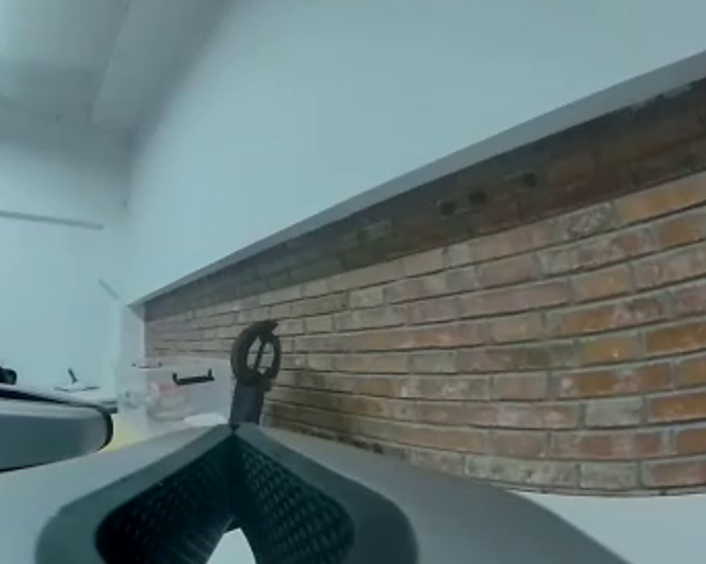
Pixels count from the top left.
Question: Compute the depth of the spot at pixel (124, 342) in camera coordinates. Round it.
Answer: 199 cm

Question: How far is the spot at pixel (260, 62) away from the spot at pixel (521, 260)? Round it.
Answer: 111 cm

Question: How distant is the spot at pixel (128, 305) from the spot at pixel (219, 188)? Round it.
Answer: 156 cm

